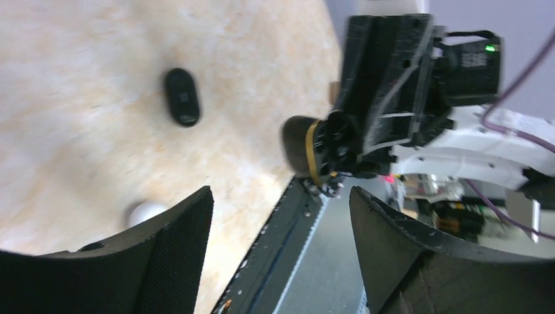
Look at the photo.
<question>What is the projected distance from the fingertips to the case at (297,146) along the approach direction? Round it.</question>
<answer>Roughly 0.04 m</answer>
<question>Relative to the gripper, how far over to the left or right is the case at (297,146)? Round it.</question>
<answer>Right: 0.01 m</answer>
